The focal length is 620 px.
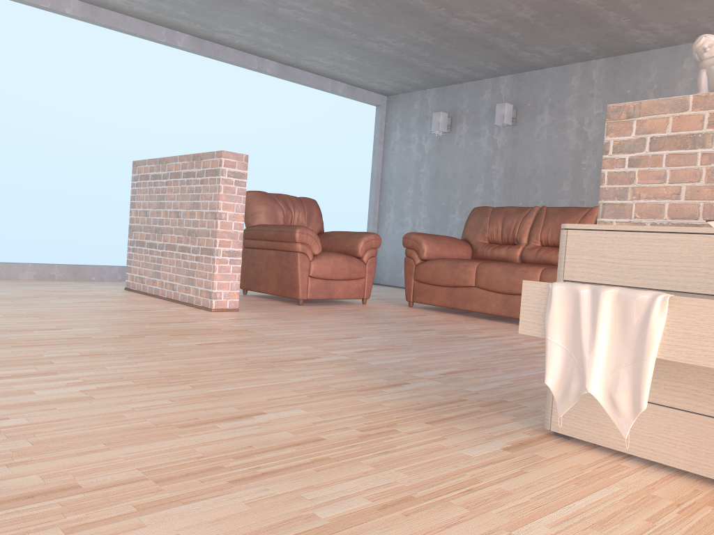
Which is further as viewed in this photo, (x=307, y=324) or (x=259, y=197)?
(x=259, y=197)

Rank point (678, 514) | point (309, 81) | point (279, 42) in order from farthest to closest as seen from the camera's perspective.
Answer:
point (309, 81), point (279, 42), point (678, 514)

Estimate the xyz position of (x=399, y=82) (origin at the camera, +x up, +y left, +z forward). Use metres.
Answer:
(2.20, -0.50, 7.36)

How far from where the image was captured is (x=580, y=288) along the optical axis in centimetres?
148

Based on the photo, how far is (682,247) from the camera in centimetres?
152

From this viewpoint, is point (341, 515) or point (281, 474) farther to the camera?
point (281, 474)

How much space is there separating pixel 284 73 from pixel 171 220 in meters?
3.12

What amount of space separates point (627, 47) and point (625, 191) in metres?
4.22

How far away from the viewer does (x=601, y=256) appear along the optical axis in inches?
65.8

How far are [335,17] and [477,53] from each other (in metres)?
1.53

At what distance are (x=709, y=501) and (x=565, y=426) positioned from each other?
420mm

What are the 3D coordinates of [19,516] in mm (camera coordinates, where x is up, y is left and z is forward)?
(-429, 580, 1064)

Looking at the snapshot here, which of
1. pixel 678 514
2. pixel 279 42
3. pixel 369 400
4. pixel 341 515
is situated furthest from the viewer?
pixel 279 42

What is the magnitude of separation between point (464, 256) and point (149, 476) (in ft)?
14.9

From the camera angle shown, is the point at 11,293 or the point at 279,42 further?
the point at 279,42

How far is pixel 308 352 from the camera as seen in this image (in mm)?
2824

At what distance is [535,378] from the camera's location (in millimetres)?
2613

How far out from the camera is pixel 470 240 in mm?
5735

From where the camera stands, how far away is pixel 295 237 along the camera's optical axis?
15.6 ft

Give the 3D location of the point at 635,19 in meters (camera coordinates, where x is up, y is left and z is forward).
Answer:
(1.99, -2.23, 4.94)

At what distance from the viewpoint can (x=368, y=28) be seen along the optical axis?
5611 mm

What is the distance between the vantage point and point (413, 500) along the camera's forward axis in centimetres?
125

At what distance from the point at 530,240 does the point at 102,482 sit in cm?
455
